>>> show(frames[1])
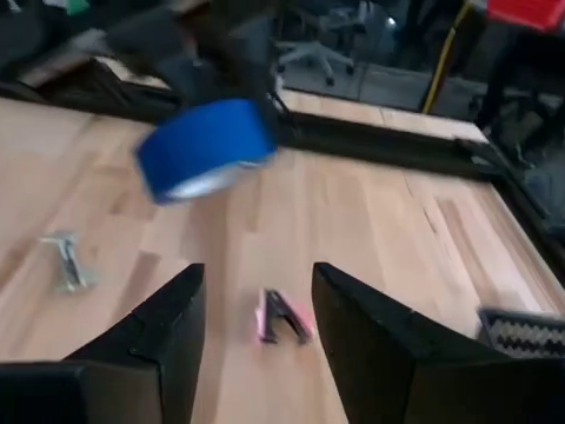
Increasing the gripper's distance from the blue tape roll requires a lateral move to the right.
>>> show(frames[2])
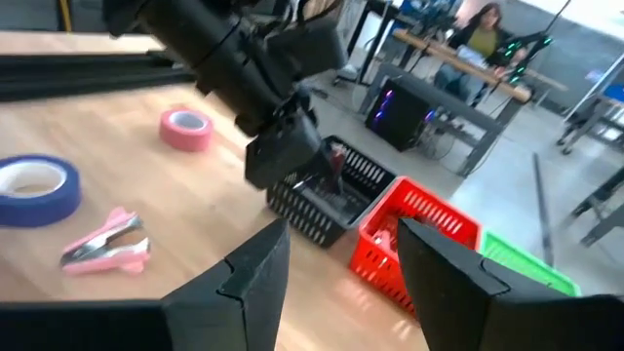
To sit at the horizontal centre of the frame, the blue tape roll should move right.
